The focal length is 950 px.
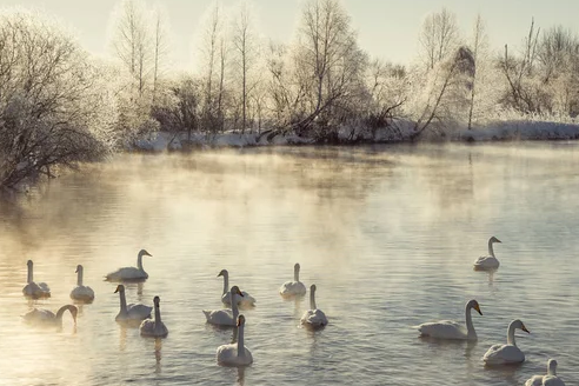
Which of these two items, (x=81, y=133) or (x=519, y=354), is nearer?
(x=519, y=354)

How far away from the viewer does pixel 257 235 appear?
3428cm

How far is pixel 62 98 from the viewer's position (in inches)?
1938

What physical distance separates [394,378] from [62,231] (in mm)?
22116

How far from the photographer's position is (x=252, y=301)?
22.4 metres

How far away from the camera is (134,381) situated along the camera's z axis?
16.7 meters

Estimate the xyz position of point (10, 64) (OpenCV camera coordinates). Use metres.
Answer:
(-14.41, -6.64, 49.45)

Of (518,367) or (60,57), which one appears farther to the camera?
(60,57)

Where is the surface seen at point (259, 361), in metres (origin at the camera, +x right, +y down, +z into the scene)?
(-0.56, 3.16, 17.79)

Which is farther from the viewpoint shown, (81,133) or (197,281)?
(81,133)

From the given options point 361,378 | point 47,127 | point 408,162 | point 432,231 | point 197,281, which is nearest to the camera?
point 361,378

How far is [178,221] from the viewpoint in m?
38.7

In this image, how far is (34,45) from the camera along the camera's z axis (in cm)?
5039

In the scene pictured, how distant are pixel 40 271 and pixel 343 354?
1271 centimetres

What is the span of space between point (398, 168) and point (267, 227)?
92.1 ft

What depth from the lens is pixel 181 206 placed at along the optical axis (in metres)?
44.2

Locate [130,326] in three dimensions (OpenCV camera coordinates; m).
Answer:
(-3.46, 2.90, 20.71)

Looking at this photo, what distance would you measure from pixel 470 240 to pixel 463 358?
1502 cm

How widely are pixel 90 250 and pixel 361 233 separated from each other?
9.72 meters

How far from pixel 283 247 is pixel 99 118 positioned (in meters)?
22.0

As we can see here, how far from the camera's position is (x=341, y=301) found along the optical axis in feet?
75.5

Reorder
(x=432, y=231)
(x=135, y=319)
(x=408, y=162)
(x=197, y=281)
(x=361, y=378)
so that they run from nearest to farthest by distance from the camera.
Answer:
(x=361, y=378), (x=135, y=319), (x=197, y=281), (x=432, y=231), (x=408, y=162)

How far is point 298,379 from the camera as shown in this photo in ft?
54.9
